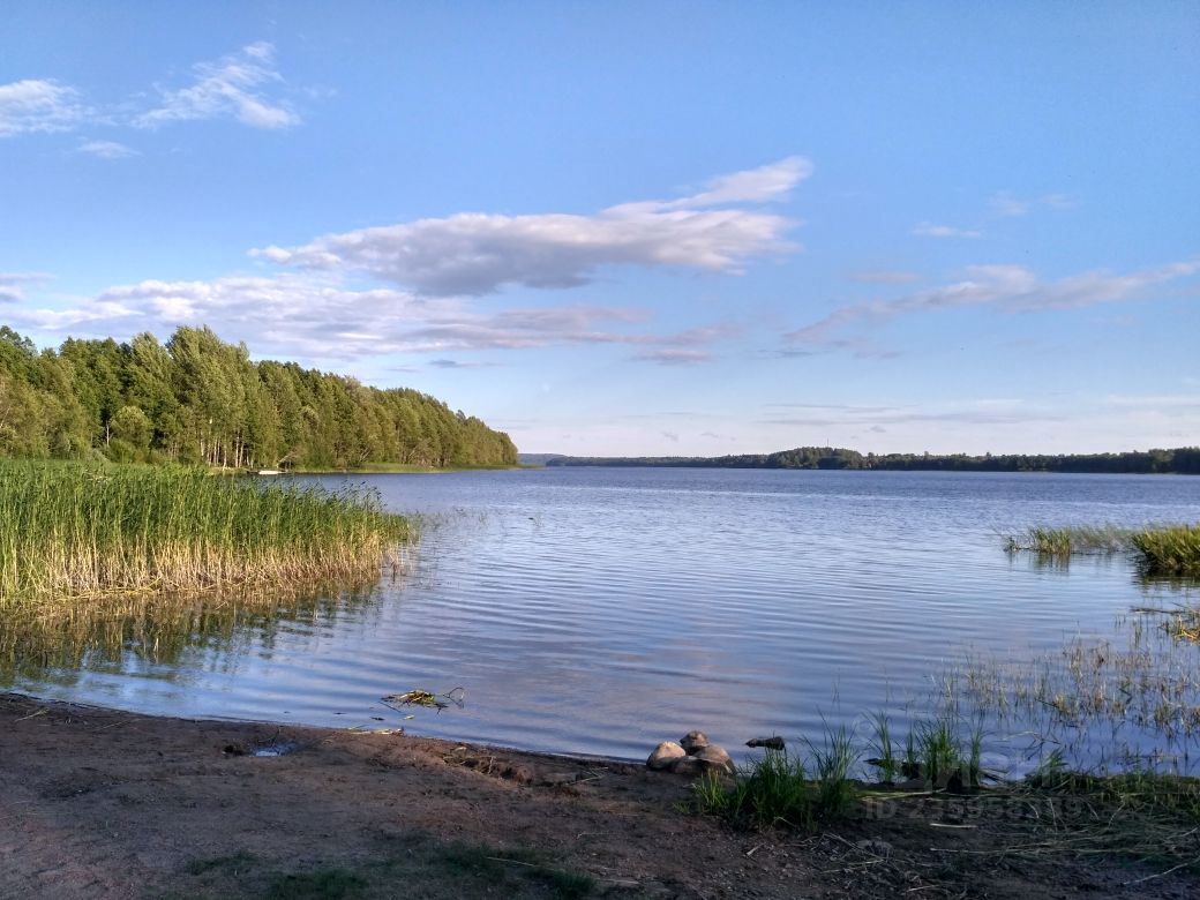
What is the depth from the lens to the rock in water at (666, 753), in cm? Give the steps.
Edges: (647, 757), (687, 757)
Actual span across the view ~ 33.6 cm
Apparent span = 687 - 647 = 40 px
Focal length ~ 950 px
Depth = focal length * actual span / apparent span = 950 * 33.6 / 40 = 798.0 cm
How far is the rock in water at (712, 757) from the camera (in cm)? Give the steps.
Edges: (691, 755), (732, 760)
Actual span across the view ~ 34.6 cm
Apparent span = sqrt((732 - 691)**2 + (760 - 755)**2) = 41 px
Depth = focal length * actual span / apparent span = 950 * 34.6 / 41 = 801.7 cm
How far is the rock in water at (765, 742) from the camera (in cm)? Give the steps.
Edges: (744, 743), (785, 743)
Actual span across the view ~ 39.4 cm
Apparent span = 785 - 744 = 41 px
Depth = focal length * actual span / apparent span = 950 * 39.4 / 41 = 912.9 cm
